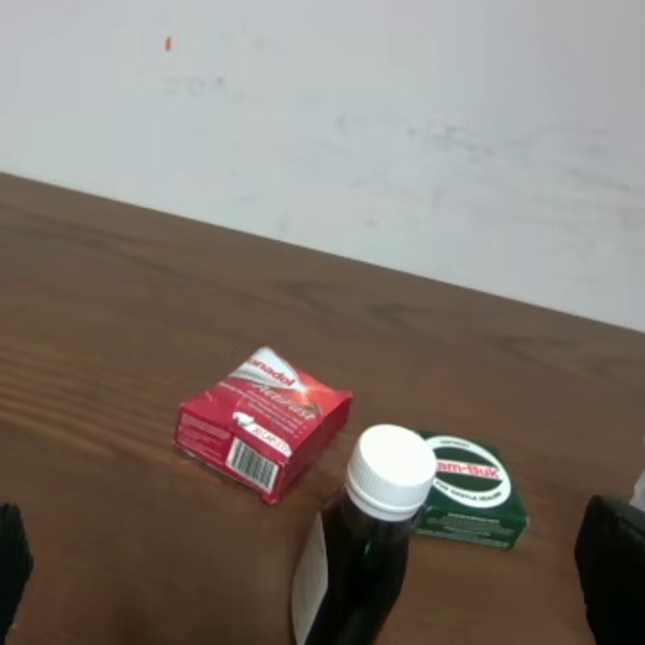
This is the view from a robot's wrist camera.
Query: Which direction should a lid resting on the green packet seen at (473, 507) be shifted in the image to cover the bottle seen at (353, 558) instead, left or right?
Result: left
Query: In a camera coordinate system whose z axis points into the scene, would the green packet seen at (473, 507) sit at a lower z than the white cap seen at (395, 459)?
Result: no
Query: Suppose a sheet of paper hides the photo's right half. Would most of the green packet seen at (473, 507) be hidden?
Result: yes
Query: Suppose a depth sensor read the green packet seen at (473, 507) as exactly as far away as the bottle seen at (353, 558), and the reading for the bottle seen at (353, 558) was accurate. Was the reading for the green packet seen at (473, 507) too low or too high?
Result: too low
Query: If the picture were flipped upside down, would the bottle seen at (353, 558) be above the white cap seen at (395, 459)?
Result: yes
